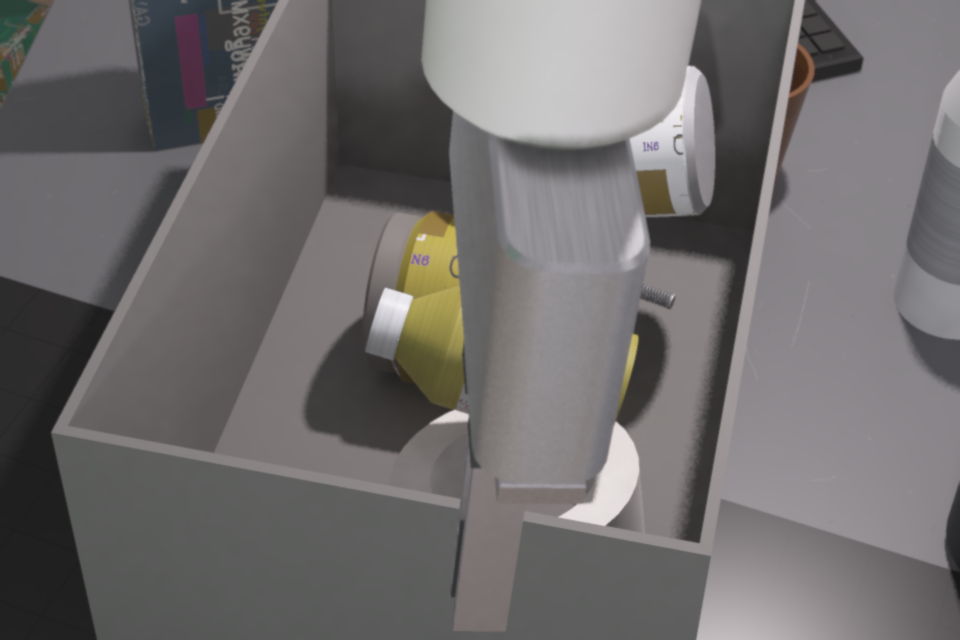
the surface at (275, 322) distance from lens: 993 mm
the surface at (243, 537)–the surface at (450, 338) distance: 127 mm
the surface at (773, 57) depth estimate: 967 mm
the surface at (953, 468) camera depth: 931 mm
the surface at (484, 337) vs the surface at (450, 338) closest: The surface at (484, 337)
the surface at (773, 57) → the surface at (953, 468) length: 235 mm
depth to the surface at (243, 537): 731 mm
